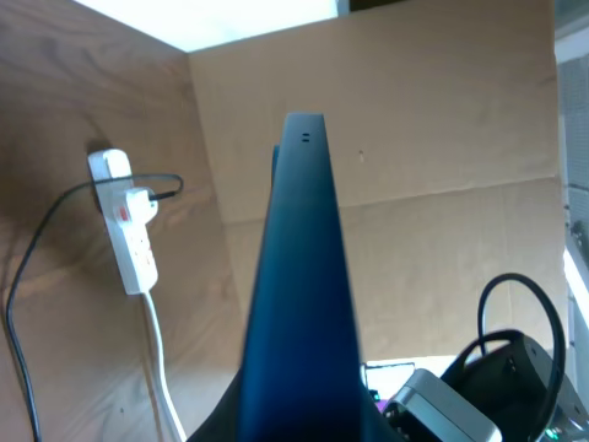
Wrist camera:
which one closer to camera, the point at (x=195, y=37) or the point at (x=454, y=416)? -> the point at (x=454, y=416)
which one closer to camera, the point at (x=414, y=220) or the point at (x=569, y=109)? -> the point at (x=414, y=220)
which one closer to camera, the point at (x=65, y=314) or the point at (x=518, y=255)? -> the point at (x=65, y=314)
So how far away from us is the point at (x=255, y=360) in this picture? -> about 0.067 meters
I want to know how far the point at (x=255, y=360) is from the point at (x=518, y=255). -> about 0.958 meters
